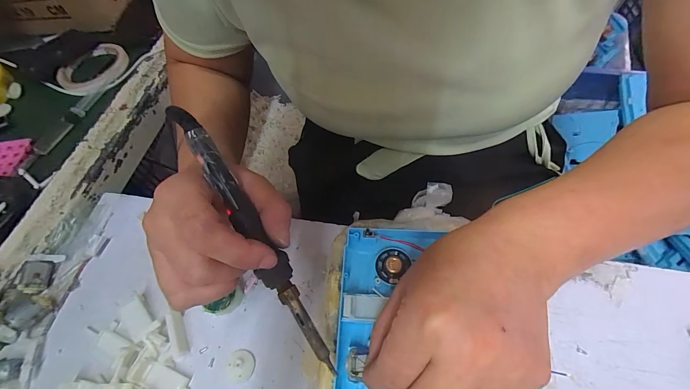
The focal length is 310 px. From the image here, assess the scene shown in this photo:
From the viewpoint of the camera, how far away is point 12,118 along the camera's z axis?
0.419 meters

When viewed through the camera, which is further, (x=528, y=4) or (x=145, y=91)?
(x=145, y=91)

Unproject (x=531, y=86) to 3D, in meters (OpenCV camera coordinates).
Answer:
(0.139, -0.081, 0.234)

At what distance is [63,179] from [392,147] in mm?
370

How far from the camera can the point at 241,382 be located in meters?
0.247

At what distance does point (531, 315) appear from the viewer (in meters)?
0.162

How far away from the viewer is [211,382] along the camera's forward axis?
0.249 meters

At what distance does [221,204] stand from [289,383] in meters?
0.155

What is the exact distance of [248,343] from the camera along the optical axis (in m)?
0.262

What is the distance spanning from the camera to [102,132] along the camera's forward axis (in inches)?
14.97

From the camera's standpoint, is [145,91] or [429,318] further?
[145,91]

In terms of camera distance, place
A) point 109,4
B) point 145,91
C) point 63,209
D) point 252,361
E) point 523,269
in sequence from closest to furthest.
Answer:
1. point 523,269
2. point 252,361
3. point 63,209
4. point 145,91
5. point 109,4

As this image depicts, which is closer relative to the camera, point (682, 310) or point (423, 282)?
point (423, 282)

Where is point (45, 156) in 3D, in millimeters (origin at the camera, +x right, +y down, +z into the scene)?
(-363, -46, 379)

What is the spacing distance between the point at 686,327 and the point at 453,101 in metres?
0.257

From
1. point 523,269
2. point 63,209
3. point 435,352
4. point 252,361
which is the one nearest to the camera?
point 435,352

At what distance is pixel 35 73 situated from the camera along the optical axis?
443 mm

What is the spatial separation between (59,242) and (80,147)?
4.87 inches

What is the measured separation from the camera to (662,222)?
0.190 metres

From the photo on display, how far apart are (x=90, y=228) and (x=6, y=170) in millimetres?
147

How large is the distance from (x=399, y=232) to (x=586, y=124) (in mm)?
738

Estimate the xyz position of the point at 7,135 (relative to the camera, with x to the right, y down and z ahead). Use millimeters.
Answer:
(-431, -75, 399)

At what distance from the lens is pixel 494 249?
0.174m
